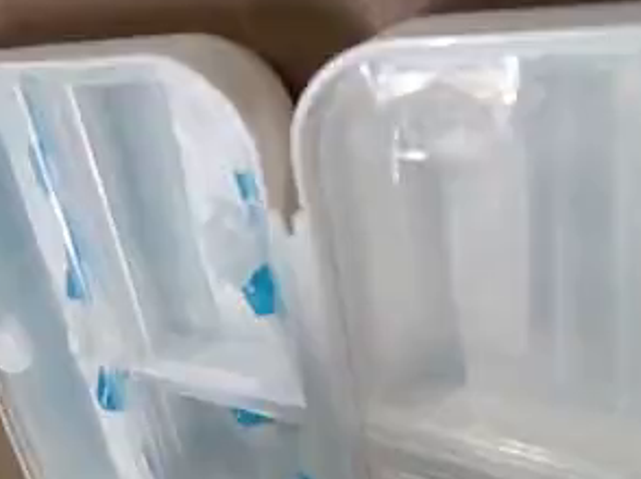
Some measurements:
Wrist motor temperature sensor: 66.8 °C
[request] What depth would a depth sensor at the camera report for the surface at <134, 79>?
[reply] It's 118 millimetres away.
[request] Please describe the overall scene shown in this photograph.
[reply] The photograph is a blurry close view of two translucent, pale plastic containers or parts with rounded corners. The left one shows several small bright blue patches, while the right one is mostly clear and whitish with glossy reflections. A brown surface is visible behind them along the top.
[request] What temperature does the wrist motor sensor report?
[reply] 66.8 °C
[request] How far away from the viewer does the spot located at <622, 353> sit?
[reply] Roughly 98 millimetres from the viewpoint.
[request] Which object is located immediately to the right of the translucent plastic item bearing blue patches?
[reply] Another translucent plastic item with a rounded corner.
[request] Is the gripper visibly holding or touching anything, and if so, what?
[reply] No gripper contact is clearly visible.
